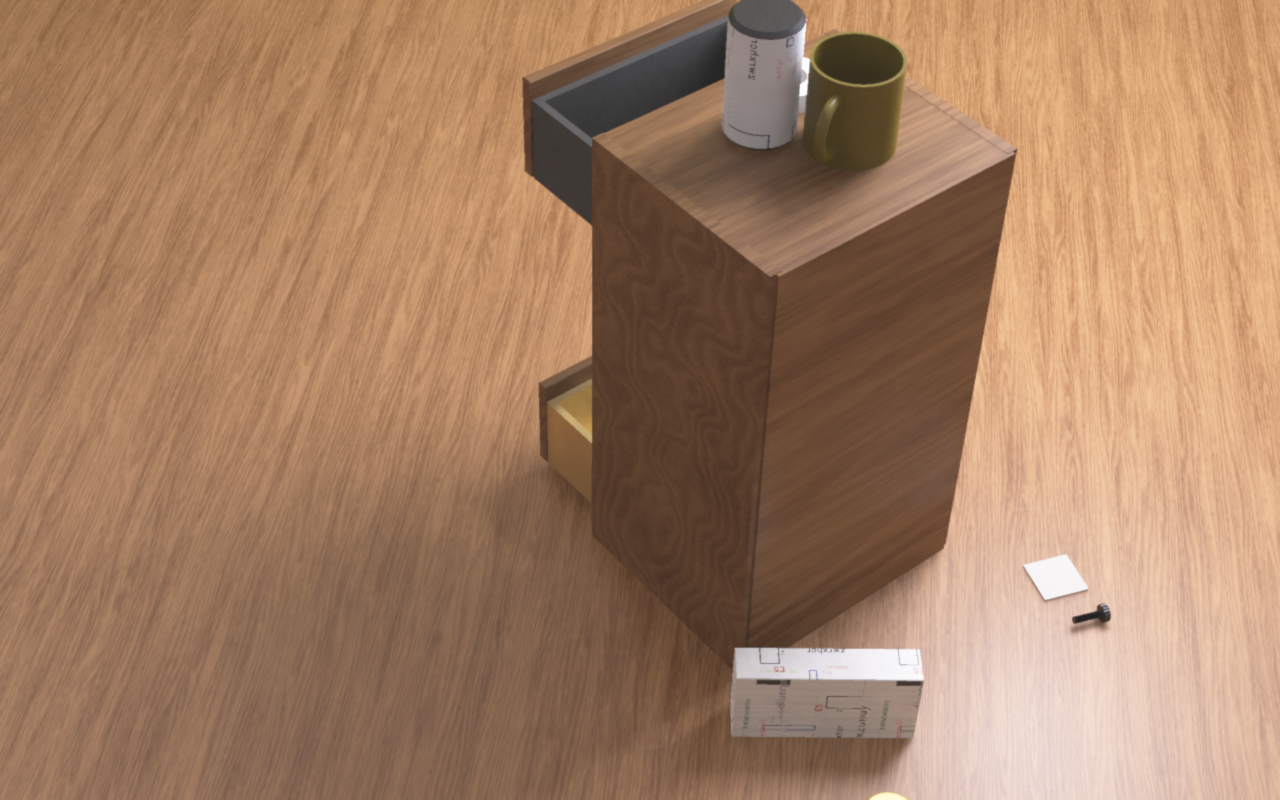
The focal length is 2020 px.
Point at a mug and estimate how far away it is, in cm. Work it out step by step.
Location: (854, 111)
Edge pixels: (848, 170), (860, 32)
Span in the image = sqrt((860 - 848)^2 + (170 - 32)^2) = 139 px
Actual span: about 12.2 cm
Depth = focal length * actual span / span in the image = 2020 * 12.2 / 139 = 177.3 cm
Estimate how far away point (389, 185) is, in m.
2.557
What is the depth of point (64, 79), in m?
2.712
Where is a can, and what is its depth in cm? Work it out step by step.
Location: (763, 73)
Edge pixels: (725, 72), (800, 76)
Span in the image = sqrt((800 - 725)^2 + (76 - 72)^2) = 75 px
Actual span: about 6.5 cm
Depth = focal length * actual span / span in the image = 2020 * 6.5 / 75 = 175.1 cm
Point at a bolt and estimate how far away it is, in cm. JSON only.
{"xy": [1099, 614], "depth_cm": 204.5}
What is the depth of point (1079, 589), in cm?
208.0
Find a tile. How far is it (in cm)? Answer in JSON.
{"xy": [1055, 578], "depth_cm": 209.1}
